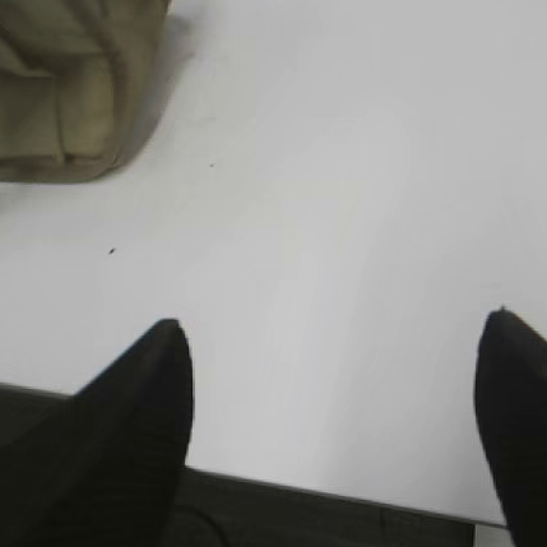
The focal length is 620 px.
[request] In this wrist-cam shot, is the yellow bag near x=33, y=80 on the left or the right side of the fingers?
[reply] Left
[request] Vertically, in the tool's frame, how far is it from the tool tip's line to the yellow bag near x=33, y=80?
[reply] 0.6cm up
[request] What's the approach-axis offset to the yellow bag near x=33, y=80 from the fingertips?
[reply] Approximately 26.3cm
